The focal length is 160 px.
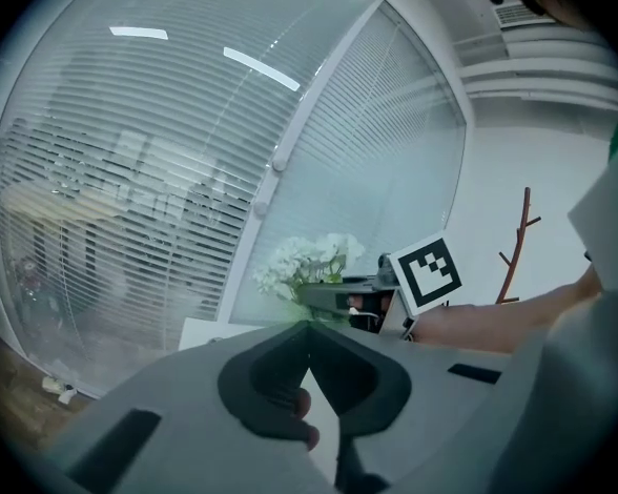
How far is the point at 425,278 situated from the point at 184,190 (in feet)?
1.42

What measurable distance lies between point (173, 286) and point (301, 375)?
0.40 metres

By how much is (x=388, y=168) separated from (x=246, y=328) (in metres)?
0.72

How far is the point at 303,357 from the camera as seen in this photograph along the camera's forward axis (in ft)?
0.31

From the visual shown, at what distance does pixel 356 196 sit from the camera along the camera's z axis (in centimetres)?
48.7

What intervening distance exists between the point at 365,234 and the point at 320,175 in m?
0.27

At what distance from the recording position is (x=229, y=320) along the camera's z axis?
1.335 ft

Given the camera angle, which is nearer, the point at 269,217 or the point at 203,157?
the point at 203,157

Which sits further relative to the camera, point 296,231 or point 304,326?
point 296,231

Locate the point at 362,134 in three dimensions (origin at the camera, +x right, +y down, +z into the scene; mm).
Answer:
(169, -359, 426)

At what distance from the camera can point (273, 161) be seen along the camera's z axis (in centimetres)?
32.6

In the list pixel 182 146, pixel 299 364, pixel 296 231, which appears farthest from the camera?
pixel 296 231

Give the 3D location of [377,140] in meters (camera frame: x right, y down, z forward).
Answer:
(0.237, -0.366, 0.458)

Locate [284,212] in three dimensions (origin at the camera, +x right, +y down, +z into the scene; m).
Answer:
(-0.064, -0.089, 0.401)

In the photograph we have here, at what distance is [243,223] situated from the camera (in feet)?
1.15

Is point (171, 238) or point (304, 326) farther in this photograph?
point (171, 238)

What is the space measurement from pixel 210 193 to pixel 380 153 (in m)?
0.54

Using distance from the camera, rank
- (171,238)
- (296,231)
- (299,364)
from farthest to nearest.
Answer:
(296,231) > (171,238) > (299,364)

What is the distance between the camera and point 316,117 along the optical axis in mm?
352

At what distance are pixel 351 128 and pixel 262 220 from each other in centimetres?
38.2

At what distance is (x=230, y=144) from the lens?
0.29 meters

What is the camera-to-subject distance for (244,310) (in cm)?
43.1

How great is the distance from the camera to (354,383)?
6.3 centimetres
